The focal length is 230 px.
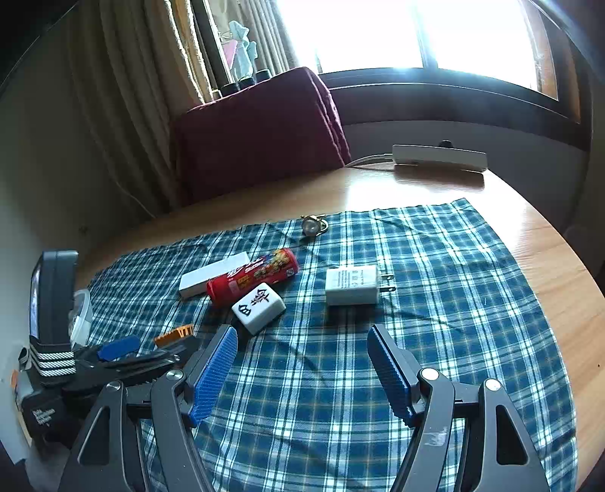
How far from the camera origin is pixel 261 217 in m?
0.36

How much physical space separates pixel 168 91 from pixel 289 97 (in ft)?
1.27

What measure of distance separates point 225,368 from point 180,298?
198 mm

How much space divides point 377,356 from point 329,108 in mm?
486

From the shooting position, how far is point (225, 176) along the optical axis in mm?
531

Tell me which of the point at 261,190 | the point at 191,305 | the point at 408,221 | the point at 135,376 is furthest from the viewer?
the point at 261,190

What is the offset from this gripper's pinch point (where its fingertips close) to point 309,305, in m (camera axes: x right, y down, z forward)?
(0.003, -0.002, 0.076)

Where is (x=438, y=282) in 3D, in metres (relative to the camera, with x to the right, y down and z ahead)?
(0.121, 0.014, 0.185)

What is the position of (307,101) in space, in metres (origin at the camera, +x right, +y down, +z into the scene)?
(0.006, -0.328, 0.381)

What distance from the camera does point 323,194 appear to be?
37.0 centimetres

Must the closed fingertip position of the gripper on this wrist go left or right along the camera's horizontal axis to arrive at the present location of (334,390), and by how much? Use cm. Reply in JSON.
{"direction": "right", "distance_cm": 2.0}

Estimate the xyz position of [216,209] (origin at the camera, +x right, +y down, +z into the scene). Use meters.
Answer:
(-0.178, -0.116, 0.440)

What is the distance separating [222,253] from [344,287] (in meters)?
0.19

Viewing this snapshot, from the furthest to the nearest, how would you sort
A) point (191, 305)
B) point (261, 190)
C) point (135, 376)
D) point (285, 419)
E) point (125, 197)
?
point (125, 197)
point (261, 190)
point (191, 305)
point (285, 419)
point (135, 376)

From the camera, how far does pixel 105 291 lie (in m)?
0.33

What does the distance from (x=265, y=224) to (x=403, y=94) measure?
1.763 feet

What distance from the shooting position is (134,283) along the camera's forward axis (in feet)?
1.04

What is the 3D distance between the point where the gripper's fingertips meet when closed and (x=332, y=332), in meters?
0.06

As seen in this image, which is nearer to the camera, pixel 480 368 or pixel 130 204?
pixel 480 368

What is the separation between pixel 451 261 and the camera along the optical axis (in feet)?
0.64

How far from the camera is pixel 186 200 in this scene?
2.027 feet

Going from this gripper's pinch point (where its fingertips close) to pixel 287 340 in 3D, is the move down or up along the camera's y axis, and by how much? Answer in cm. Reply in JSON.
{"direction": "down", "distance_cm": 2.4}

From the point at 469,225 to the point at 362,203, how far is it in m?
0.15

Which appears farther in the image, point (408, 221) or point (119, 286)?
point (119, 286)

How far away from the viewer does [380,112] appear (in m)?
0.51

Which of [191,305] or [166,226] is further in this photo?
[166,226]

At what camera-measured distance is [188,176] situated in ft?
1.83
